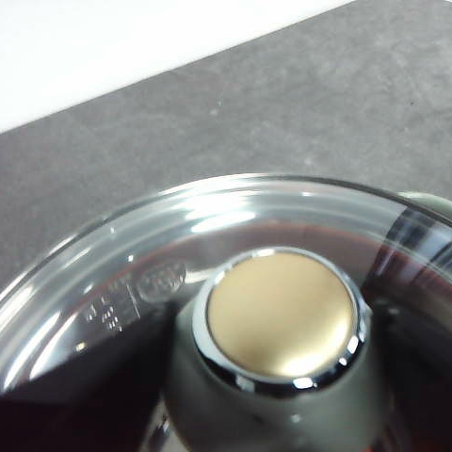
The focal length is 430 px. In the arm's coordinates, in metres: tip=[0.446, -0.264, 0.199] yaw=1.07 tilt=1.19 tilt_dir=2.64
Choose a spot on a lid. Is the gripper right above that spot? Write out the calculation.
Lid: at (150, 254)
Going straight down, the gripper lands at: (275, 312)
Gap right in the picture ~ -0.065 m
Gap up in the picture ~ 0.074 m
Picture right, in the arm's axes = (cos(yaw), sin(yaw)) = (cos(1.07), sin(1.07)) = (0.480, 0.877)
Picture up, in the arm's axes = (-sin(yaw), cos(yaw)) = (-0.877, 0.480)
Move = gap right * picture right + gap up * picture up = -0.065 * (0.480, 0.877) + 0.074 * (-0.877, 0.480) = (-0.096, -0.021) m
Target = tip + move = (0.446, -0.264) + (-0.096, -0.021) = (0.350, -0.285) m
Distance to move = sqrt((-0.096)**2 + (-0.021)**2) = 0.098 m
Lined up (within 0.02 m)? 0.098 >= 0.02, so no
